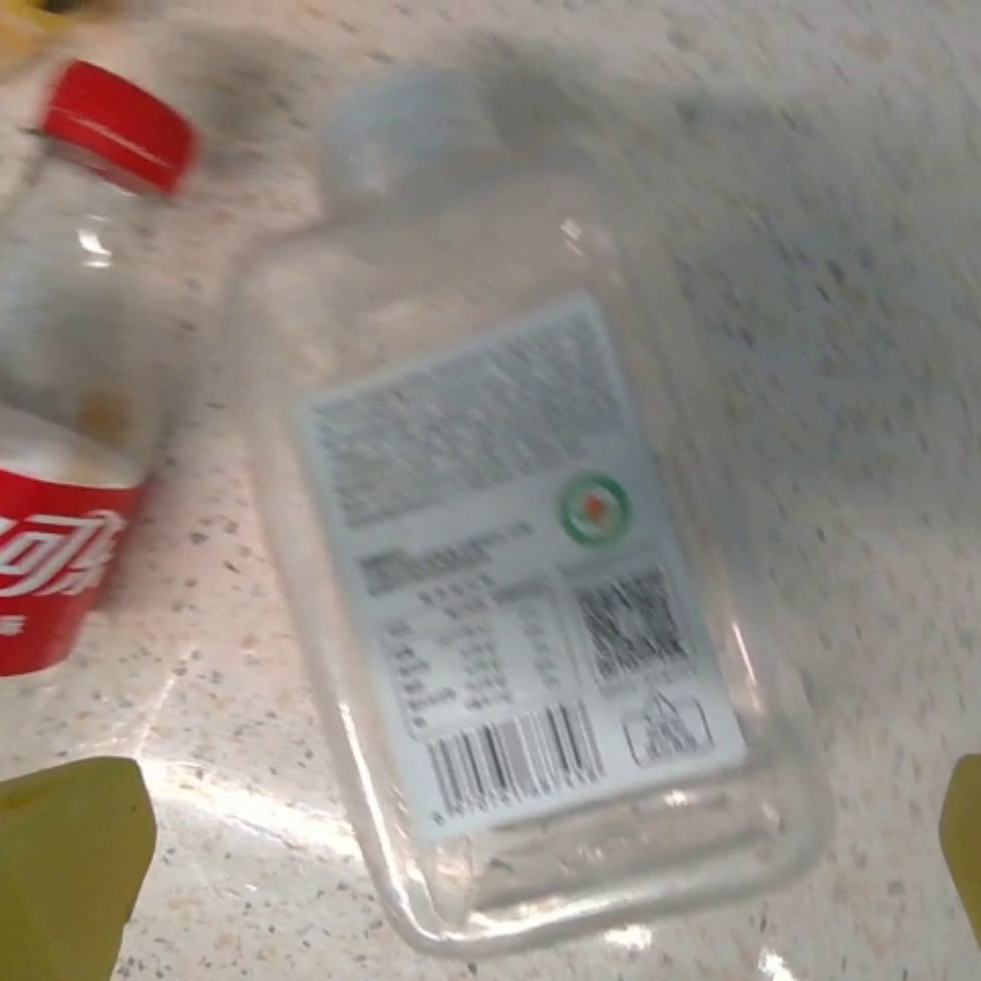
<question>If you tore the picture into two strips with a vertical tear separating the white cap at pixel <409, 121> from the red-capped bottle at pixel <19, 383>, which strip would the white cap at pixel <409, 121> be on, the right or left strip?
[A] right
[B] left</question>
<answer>A</answer>
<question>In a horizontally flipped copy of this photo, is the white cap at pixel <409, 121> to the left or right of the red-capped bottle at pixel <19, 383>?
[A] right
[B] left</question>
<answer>B</answer>
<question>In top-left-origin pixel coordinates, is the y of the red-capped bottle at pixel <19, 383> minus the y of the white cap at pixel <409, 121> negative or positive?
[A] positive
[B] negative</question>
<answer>A</answer>
